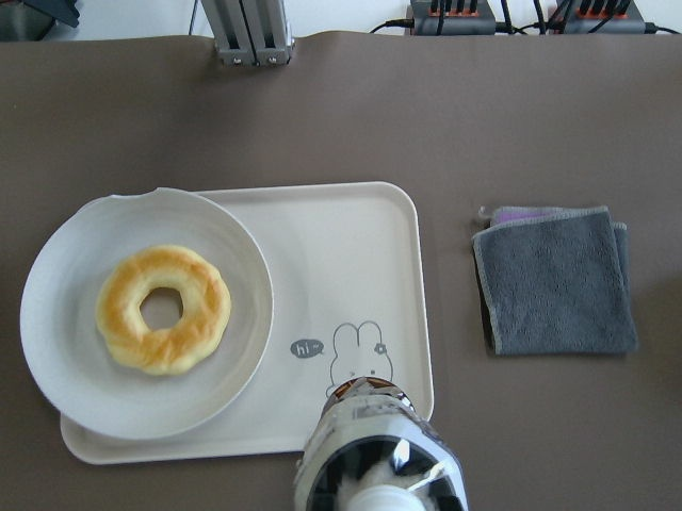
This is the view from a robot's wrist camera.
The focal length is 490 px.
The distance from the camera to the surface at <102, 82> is 0.47 meters.
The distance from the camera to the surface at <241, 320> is 0.42 meters.
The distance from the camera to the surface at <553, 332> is 0.42 meters.
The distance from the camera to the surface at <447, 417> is 0.42 meters.
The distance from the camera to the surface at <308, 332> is 0.43 meters.
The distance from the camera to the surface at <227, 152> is 0.46 meters.
